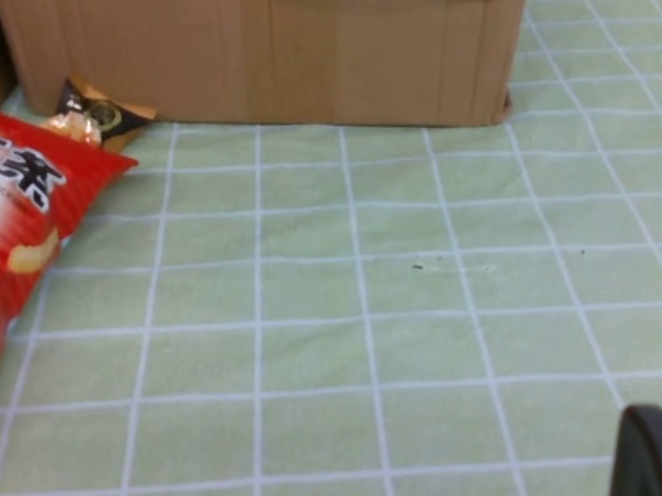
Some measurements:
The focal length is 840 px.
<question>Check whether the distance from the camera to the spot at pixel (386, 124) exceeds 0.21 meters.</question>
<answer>yes</answer>
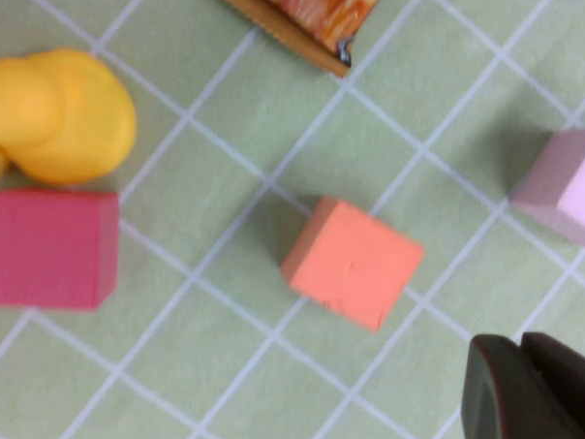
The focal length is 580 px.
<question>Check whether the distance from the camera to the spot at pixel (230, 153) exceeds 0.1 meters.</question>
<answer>yes</answer>
